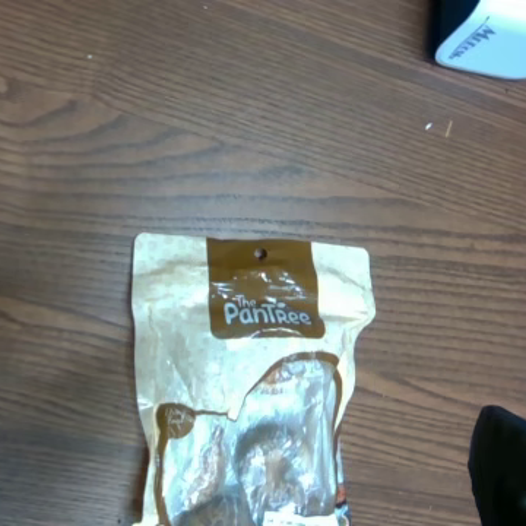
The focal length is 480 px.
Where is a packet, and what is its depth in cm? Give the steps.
Position in the image: (252, 307)
Edges: (136, 379), (354, 379)
Size in pixels = 354 − 136 = 218 px
True size ≈ 14.1 cm
Distance = focal length × true size ÷ size in pixels = 480 × 14.1 ÷ 218 = 31.0 cm
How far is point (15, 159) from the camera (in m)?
0.27
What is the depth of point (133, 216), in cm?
28.7
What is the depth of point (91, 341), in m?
0.28
